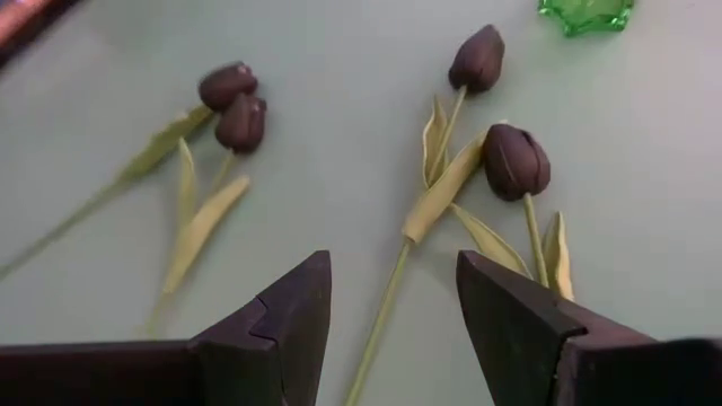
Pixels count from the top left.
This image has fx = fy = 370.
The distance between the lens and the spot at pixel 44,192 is 33.7 cm.
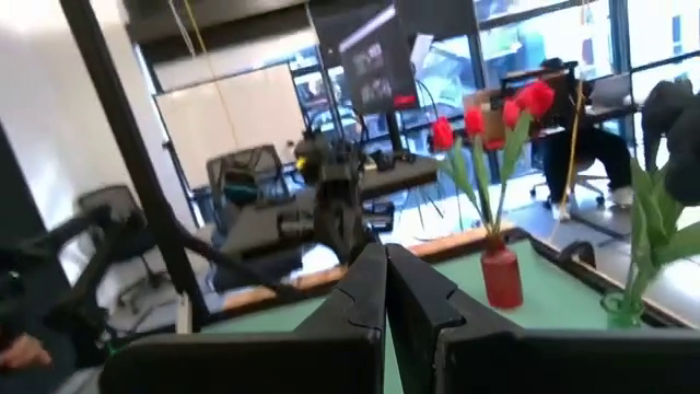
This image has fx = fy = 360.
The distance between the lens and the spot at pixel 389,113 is 126.9 cm.
